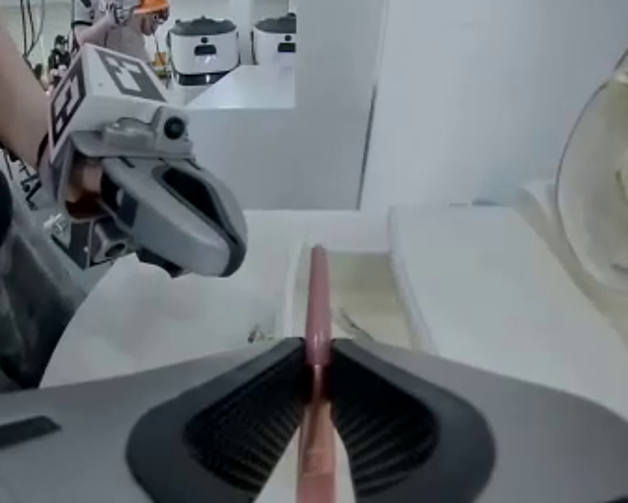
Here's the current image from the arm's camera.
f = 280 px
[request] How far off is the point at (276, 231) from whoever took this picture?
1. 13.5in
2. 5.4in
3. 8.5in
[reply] 1.
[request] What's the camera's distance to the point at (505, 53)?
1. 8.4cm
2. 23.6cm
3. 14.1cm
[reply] 2.
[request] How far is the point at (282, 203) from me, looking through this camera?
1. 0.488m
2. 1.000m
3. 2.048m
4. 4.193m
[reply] 2.
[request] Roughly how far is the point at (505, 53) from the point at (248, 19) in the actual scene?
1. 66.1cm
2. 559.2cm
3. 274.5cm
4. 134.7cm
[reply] 3.
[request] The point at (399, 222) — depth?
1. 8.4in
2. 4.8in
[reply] 1.
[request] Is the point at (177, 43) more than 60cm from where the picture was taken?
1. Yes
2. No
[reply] 1.
